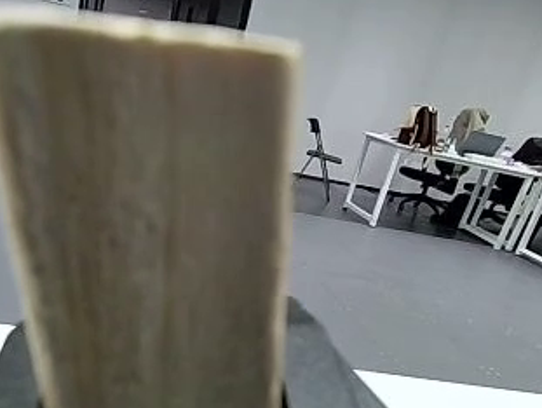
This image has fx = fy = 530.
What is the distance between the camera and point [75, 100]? 0.047 m.
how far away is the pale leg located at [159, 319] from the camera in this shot 0.052 m.
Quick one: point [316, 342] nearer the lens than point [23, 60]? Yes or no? No.
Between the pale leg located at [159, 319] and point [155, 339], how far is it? 0.002 m.
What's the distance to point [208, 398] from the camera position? 0.054 m.
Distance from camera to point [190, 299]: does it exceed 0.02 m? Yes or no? Yes.
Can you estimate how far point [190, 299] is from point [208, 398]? 0.011 m.
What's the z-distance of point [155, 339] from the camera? 0.053 m.
